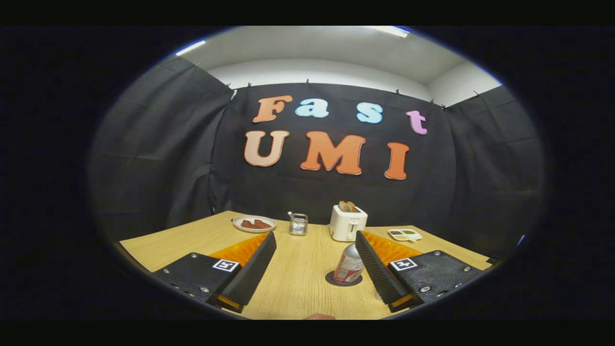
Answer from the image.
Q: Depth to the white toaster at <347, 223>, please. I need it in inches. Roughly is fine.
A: 24in
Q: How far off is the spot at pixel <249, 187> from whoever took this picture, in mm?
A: 966mm
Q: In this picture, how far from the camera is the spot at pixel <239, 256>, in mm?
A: 90mm
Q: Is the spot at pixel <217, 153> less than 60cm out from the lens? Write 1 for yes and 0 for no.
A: 0
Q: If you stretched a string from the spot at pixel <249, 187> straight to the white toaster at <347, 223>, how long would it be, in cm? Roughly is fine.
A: 67cm
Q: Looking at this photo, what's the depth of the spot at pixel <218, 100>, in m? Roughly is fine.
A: 0.86m
